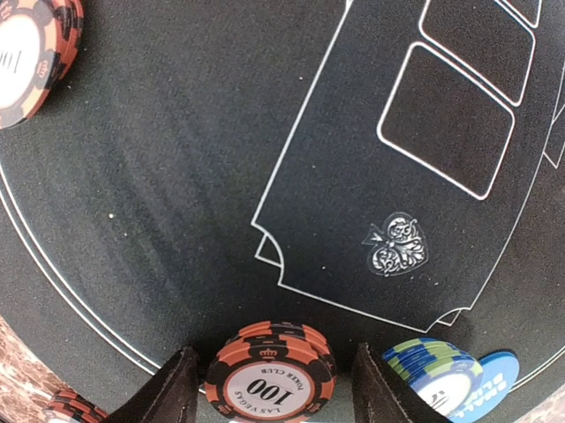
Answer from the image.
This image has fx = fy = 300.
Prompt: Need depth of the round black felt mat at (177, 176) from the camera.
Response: About 79 millimeters.

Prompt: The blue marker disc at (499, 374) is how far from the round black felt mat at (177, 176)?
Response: About 157 millimeters.

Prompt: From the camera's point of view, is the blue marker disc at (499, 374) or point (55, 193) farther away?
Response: The blue marker disc at (499, 374).

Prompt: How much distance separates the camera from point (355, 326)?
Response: About 91 millimeters.

